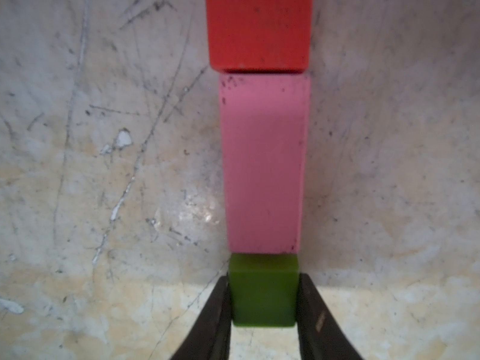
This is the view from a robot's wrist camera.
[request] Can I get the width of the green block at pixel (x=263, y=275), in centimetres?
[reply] about 2.8 cm
